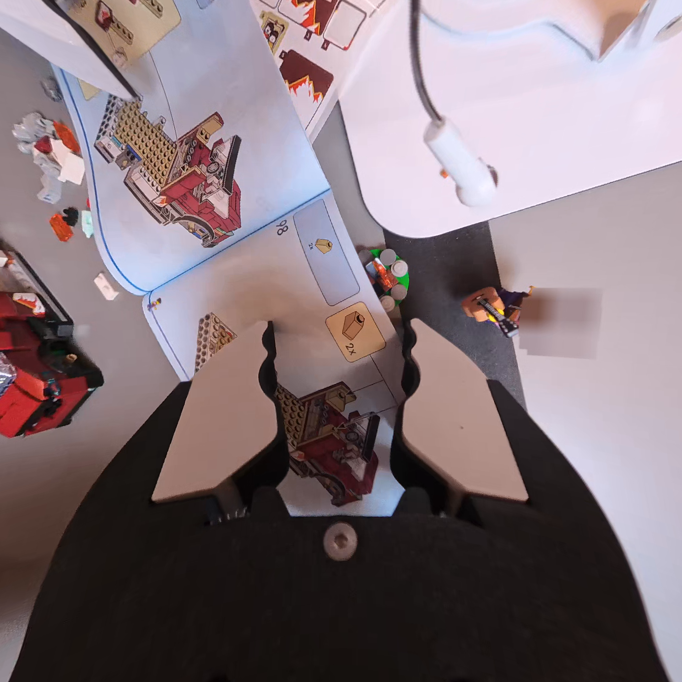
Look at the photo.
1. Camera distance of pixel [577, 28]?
The depth is 4.6 inches.
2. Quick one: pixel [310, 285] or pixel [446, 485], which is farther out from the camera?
Probably pixel [310, 285].
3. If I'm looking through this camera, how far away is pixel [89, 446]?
7.8 inches or so.
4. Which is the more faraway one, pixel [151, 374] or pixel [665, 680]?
Pixel [151, 374] is further.
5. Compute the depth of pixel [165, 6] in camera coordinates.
I'd say 6.4 inches.
